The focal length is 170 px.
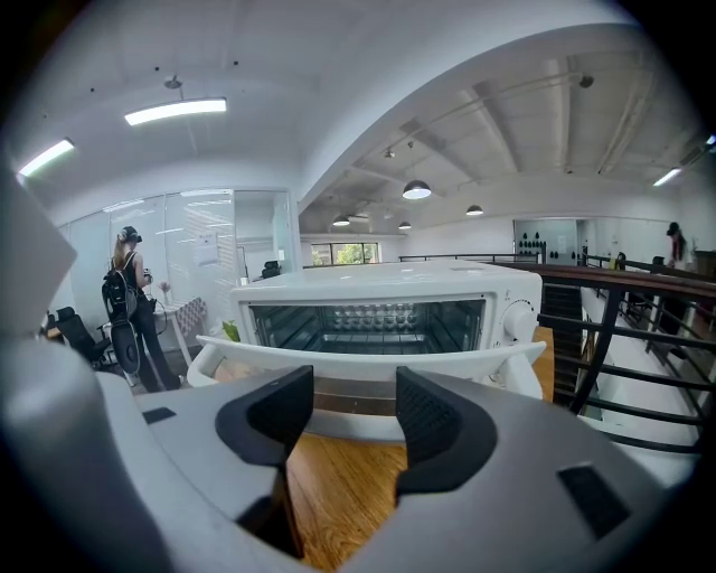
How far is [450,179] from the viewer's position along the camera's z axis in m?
4.145

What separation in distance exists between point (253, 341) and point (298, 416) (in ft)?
0.678

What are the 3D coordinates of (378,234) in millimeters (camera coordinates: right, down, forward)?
(797, -1877, 6204)

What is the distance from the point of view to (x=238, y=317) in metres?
0.219

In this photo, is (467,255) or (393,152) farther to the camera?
(467,255)

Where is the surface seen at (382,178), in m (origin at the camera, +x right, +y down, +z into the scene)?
(0.695, -3.003, 4.316)

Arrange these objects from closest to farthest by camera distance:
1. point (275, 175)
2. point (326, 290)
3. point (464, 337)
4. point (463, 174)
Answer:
1. point (326, 290)
2. point (464, 337)
3. point (275, 175)
4. point (463, 174)

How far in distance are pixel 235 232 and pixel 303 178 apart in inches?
58.20

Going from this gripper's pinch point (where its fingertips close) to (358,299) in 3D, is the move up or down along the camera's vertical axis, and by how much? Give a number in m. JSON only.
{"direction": "up", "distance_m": 0.036}

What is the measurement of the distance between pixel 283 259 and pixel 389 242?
451.2 cm

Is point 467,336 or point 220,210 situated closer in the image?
point 467,336

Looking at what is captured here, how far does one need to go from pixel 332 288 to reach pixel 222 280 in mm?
3049

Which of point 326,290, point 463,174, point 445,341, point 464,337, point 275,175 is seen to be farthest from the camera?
point 463,174

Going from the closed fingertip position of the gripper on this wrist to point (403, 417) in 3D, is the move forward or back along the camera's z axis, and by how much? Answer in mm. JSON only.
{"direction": "back", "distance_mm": 28}

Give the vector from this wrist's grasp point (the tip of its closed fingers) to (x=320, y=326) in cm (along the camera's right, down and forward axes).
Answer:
(-9.7, 6.6, 35.5)

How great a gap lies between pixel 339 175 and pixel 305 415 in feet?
8.133

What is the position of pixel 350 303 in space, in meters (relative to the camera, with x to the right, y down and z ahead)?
(-0.008, 0.022, 0.189)

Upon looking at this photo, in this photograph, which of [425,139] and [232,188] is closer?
[232,188]

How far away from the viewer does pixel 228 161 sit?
2.008 metres

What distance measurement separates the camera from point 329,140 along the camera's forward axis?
1739 millimetres

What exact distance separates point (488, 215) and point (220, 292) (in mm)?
6921

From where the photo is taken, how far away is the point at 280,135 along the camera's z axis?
236.1 centimetres

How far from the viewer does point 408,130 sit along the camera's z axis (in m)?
2.318

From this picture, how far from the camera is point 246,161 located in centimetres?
217.9

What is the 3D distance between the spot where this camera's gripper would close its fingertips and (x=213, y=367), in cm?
12.4

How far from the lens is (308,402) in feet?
0.272

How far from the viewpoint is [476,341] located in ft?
0.617
